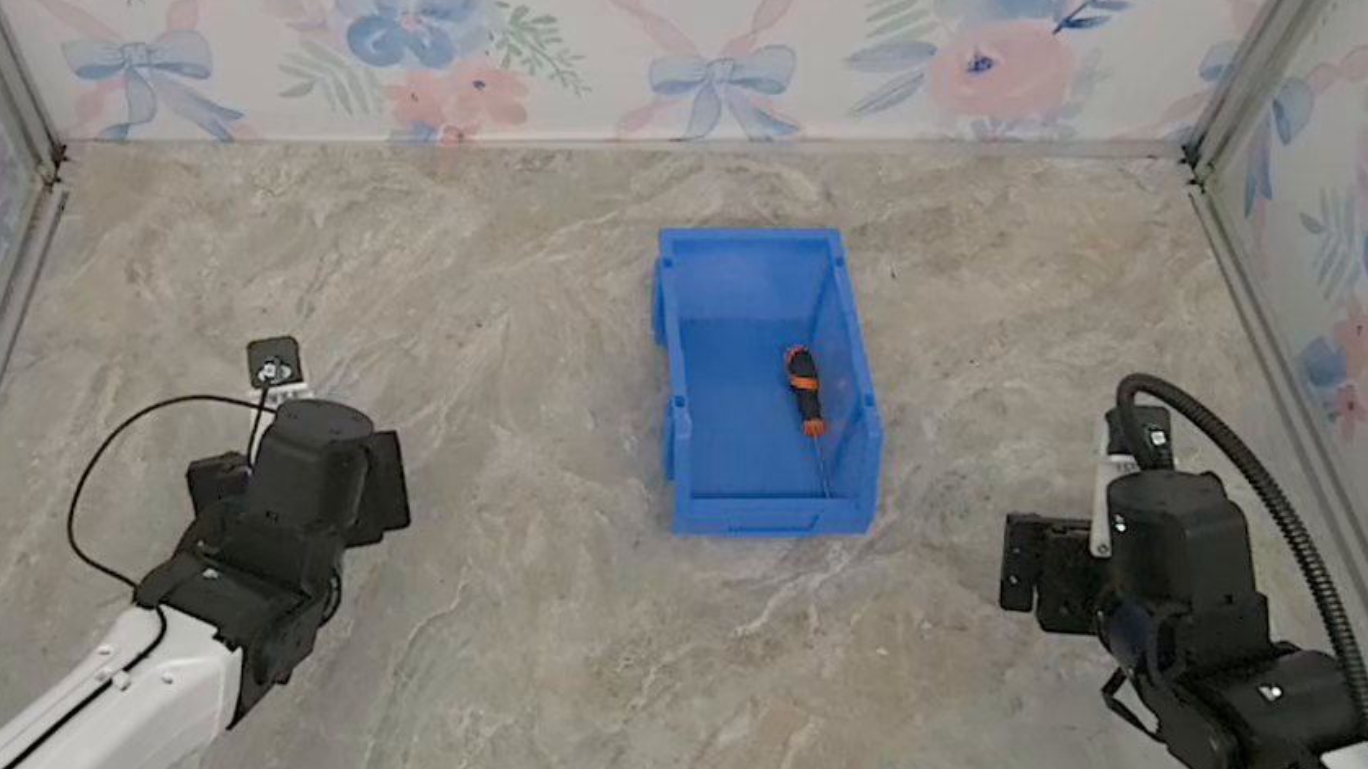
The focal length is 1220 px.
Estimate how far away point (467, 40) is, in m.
1.164
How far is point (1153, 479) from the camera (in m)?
0.668
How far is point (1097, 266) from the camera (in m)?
1.137
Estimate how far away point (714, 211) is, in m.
1.177
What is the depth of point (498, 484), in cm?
99.2
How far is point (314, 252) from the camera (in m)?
1.150
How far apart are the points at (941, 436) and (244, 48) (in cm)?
72.9
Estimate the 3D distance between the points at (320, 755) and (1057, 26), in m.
0.904
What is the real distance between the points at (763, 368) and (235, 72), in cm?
58.2
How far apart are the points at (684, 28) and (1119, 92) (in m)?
0.441
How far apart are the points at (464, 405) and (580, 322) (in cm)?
13.3
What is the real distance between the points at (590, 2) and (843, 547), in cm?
53.3
